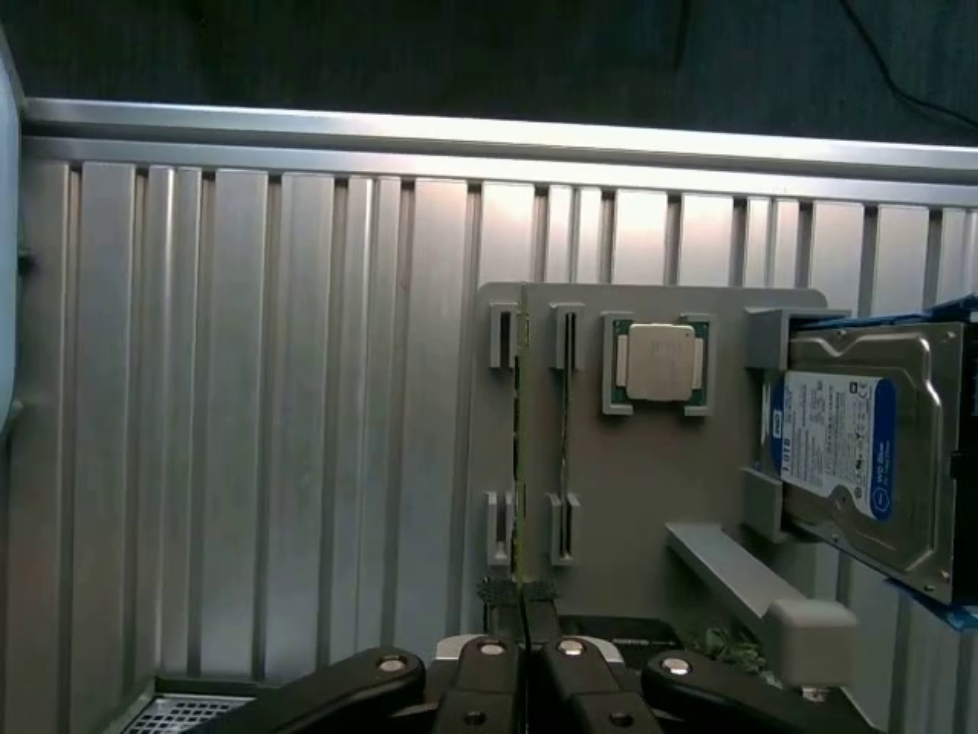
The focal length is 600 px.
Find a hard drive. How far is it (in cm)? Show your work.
Pixel: (856, 444)
Endpoints: (869, 320), (869, 563)
Size in the image = 563 − 320 = 243 px
Physical size ≈ 10.4 cm
Distance = focal length × physical size ÷ size in the image = 600 × 10.4 ÷ 243 = 25.7 cm
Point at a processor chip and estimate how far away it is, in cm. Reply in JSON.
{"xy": [660, 363], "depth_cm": 34.0}
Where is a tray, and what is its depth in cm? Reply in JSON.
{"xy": [642, 490], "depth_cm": 35.6}
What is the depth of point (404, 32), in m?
1.198
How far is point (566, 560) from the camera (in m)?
0.335
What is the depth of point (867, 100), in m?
1.240
